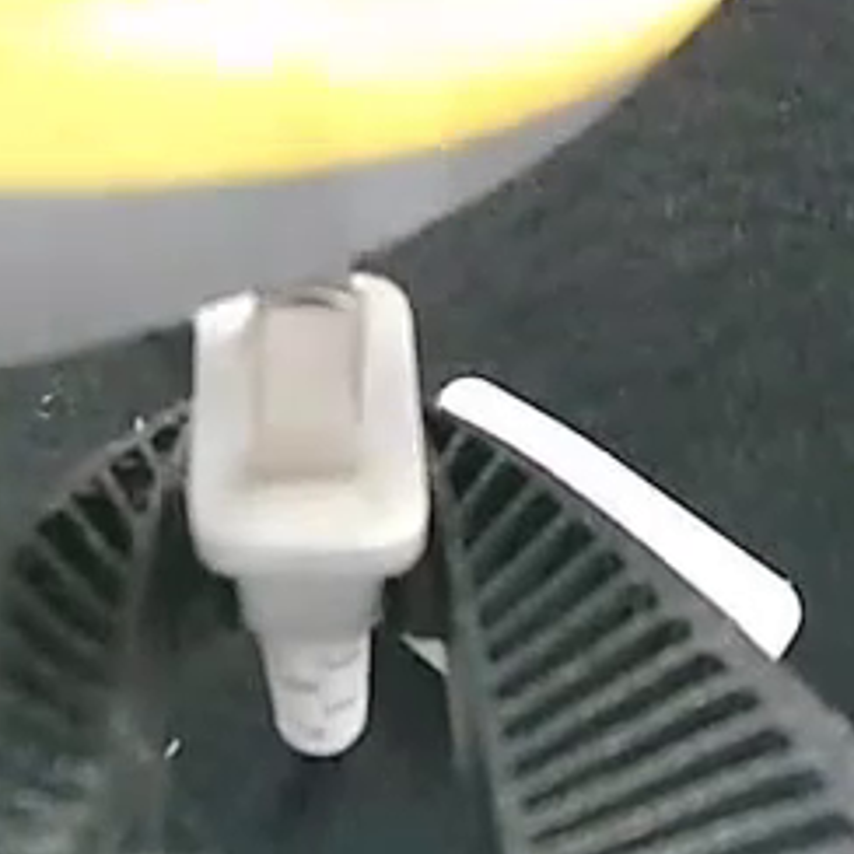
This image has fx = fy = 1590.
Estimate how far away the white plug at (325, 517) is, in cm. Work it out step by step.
Actual span ≈ 1.7 cm
Edge pixels: (190, 529), (427, 508)
Span in pixels = √((427 − 190)² + (529 − 508)²) = 238 px
Distance = focal length × actual span / span in pixels = 1590 × 1.7 / 238 = 11.4 cm
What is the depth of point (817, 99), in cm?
22.6
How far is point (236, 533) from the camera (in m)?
0.109
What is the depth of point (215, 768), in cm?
18.2
